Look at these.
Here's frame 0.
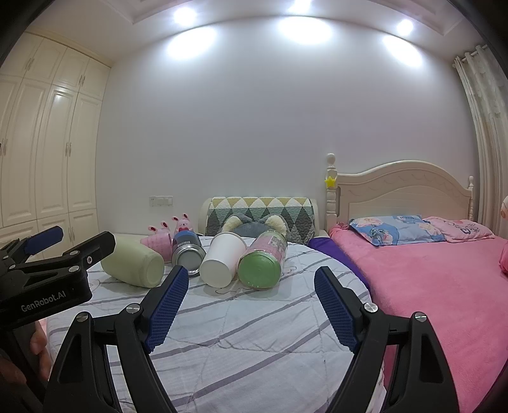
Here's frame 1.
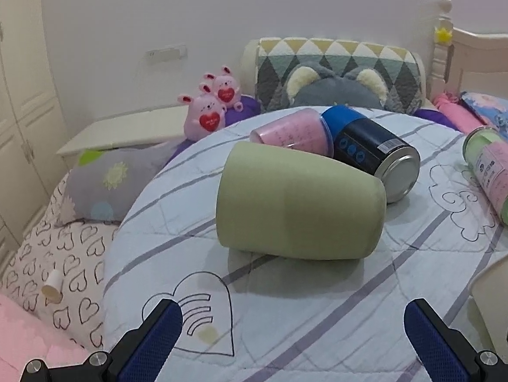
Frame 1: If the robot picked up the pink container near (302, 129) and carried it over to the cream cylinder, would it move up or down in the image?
Down
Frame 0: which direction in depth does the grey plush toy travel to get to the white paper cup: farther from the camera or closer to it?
Closer
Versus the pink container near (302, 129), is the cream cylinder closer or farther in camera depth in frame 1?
Closer
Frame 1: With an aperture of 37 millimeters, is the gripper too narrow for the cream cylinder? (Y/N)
Y
